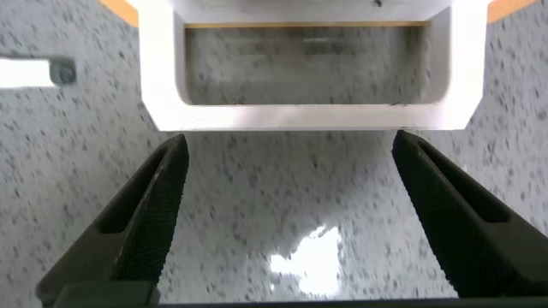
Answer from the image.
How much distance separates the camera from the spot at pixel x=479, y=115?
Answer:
15.8 cm
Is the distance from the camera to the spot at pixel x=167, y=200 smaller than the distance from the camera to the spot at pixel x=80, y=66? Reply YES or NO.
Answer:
YES
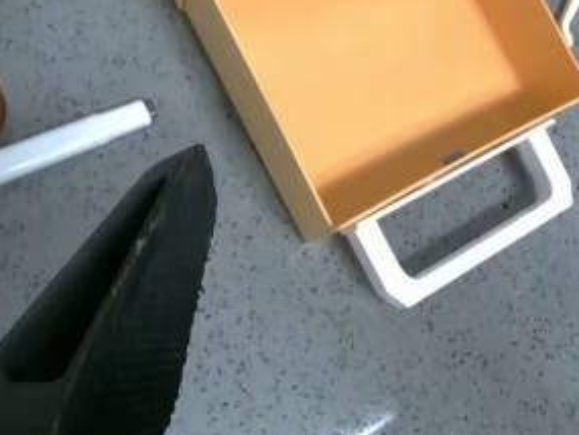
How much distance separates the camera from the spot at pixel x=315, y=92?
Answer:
40.7 cm
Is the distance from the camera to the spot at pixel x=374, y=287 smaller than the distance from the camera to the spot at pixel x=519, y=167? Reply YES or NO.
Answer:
YES
